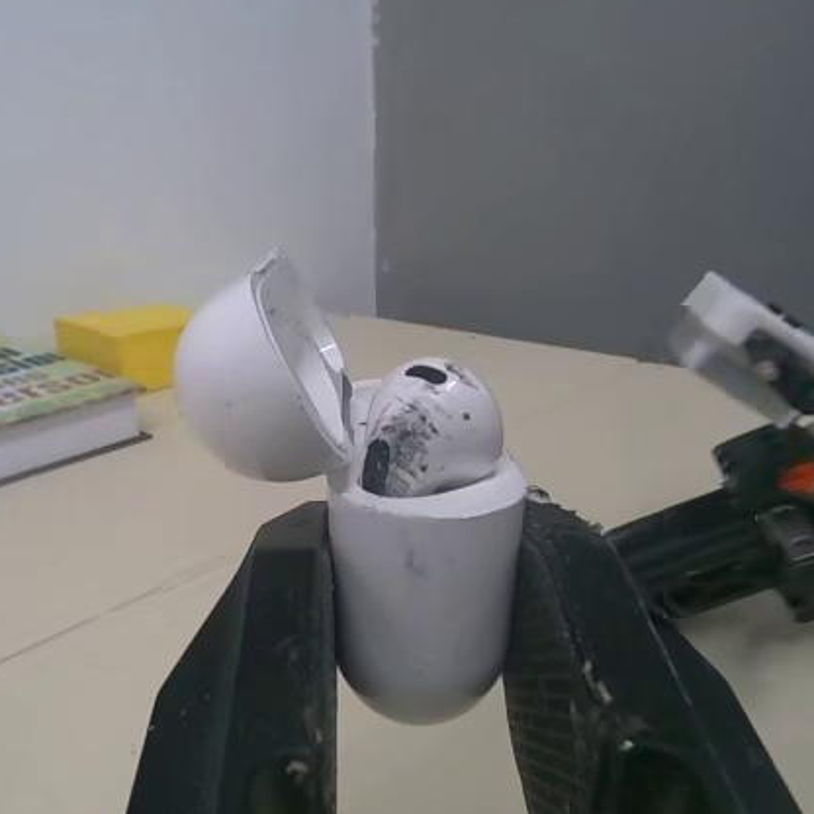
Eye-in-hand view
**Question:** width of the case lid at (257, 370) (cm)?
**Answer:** about 1.7 cm

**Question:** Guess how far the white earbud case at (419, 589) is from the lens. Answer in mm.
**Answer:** about 74 mm

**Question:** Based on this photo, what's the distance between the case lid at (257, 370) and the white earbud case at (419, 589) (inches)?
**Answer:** about 1.0 in

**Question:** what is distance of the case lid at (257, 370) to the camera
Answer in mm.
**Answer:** about 70 mm

